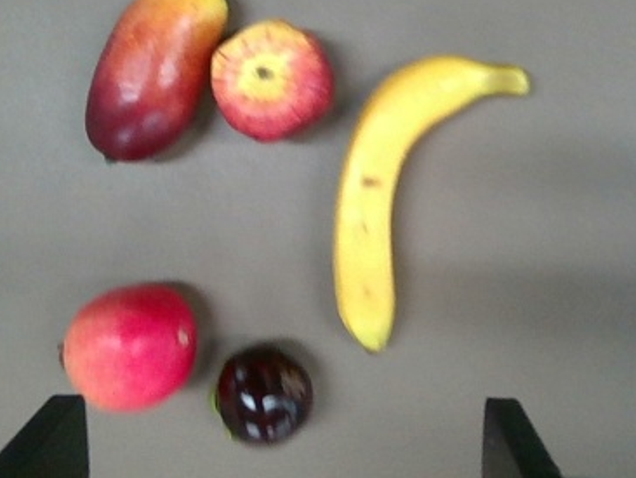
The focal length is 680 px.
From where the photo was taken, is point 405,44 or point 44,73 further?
point 44,73

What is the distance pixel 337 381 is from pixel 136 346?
13.4 centimetres

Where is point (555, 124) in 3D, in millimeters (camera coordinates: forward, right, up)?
(407, 146, 71)

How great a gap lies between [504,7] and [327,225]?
175 mm

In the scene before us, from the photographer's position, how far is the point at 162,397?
0.42 metres

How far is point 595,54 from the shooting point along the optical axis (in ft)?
1.30

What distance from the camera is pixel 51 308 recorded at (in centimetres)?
47.4

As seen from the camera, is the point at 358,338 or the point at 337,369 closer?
the point at 358,338

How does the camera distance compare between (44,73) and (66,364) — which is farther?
(44,73)

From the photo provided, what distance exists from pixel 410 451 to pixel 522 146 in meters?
0.21

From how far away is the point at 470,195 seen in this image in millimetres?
422

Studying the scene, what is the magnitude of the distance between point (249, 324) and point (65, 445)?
31.1 cm

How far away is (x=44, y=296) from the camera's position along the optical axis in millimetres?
473

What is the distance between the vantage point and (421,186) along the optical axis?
1.396ft

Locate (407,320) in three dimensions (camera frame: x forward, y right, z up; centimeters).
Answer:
(44.0, 5.8, -5.2)

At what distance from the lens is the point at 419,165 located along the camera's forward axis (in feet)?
1.39

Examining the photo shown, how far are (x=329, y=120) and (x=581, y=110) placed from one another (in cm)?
15.6

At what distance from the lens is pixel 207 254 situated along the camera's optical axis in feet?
1.48

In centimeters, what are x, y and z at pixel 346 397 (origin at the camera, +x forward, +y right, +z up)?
(45.3, 1.9, -10.3)

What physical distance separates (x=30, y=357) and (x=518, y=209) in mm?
348

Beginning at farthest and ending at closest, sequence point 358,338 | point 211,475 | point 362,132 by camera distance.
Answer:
1. point 211,475
2. point 358,338
3. point 362,132

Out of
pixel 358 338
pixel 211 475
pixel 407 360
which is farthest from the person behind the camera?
pixel 211 475

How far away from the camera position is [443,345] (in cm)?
43.9
